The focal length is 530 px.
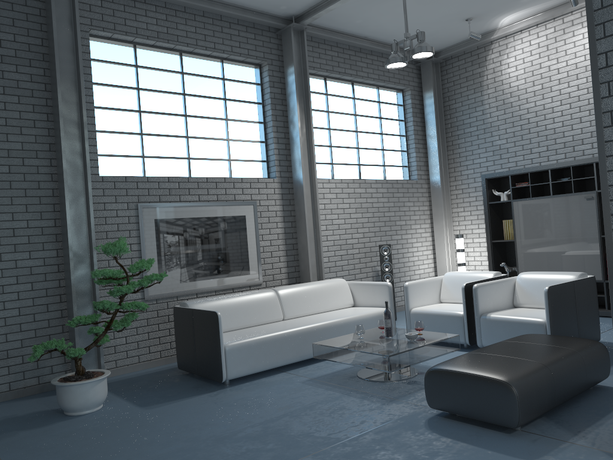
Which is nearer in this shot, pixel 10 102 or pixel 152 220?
pixel 10 102

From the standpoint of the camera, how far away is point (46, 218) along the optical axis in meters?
4.99

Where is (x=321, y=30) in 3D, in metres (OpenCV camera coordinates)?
(0.20, -2.66, 7.08)

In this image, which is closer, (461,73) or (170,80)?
(170,80)

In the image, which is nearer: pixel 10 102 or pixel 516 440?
pixel 516 440

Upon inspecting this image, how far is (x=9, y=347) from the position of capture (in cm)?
473

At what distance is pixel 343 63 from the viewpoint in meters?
7.59

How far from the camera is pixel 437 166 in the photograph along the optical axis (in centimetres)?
841

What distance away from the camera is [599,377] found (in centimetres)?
367

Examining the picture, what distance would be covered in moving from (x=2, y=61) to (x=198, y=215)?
2.37m

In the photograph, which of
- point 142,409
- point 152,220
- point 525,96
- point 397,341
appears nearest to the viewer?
point 142,409

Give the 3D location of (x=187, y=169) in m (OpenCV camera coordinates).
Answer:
(-1.38, -0.70, 6.16)

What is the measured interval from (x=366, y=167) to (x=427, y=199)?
129 centimetres

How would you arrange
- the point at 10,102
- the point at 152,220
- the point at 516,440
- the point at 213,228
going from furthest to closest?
the point at 213,228 → the point at 152,220 → the point at 10,102 → the point at 516,440

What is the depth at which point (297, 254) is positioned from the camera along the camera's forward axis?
686cm

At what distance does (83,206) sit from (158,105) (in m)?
1.59

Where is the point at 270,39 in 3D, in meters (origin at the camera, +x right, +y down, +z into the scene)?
(-0.46, -2.43, 6.79)

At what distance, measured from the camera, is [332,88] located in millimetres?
7697

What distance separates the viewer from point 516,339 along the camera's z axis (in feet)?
13.1

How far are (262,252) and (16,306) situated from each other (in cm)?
273

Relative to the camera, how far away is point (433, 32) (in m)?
7.58

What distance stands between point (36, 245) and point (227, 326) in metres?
1.92

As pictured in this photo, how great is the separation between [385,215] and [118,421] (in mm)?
5093
